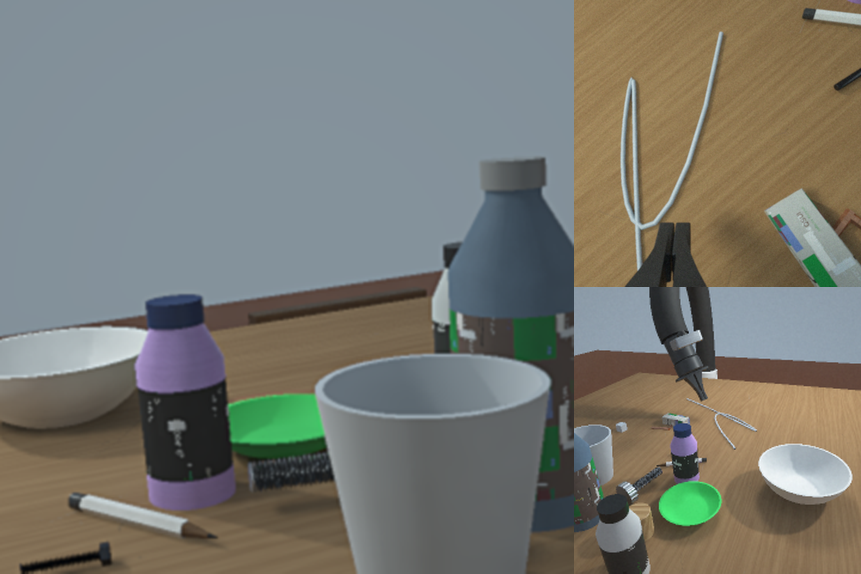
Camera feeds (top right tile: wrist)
how much sideways and how much vertical for the gripper to target the box
1. right 0.088 metres, down 0.011 metres 2. left 0.088 metres, down 0.011 metres
1. right 0.088 metres, down 0.011 metres
I need to line up with the hex key. How far sideways?
1. right 0.123 metres 2. left 0.123 metres
1. right 0.123 metres
To center the gripper on the pencil, go left or right?
1. right 2. left
1. right
Going 0.05 metres along the direction the fingers point: short of the pencil still?
1. No 2. Yes
2. Yes
From the fingertips, how far forward (along the gripper axis) is the box?
0.008 metres
